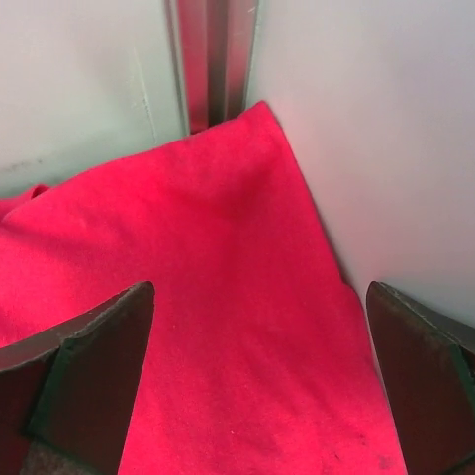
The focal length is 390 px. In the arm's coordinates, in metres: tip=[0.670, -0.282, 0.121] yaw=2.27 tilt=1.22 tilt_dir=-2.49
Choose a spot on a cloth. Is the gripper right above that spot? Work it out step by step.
Cloth: at (258, 383)
Going straight down, the gripper lands at: (246, 317)
Error right in the picture: about 0.007 m
Error up in the picture: about -0.033 m
Picture right, in the arm's axes = (cos(yaw), sin(yaw)) = (cos(2.27), sin(2.27)) = (-0.644, 0.765)
Picture up, in the arm's axes = (-sin(yaw), cos(yaw)) = (-0.765, -0.644)
Move = error right * picture right + error up * picture up = 0.007 * (-0.644, 0.765) + (-0.033) * (-0.765, -0.644) = (0.021, 0.027) m
Target = tip + move = (0.670, -0.282) + (0.021, 0.027) = (0.691, -0.255) m
Length of the move = sqrt(0.021^2 + 0.027^2) = 0.034 m
Lined up (within 0.02 m)? 0.034 >= 0.02, so no
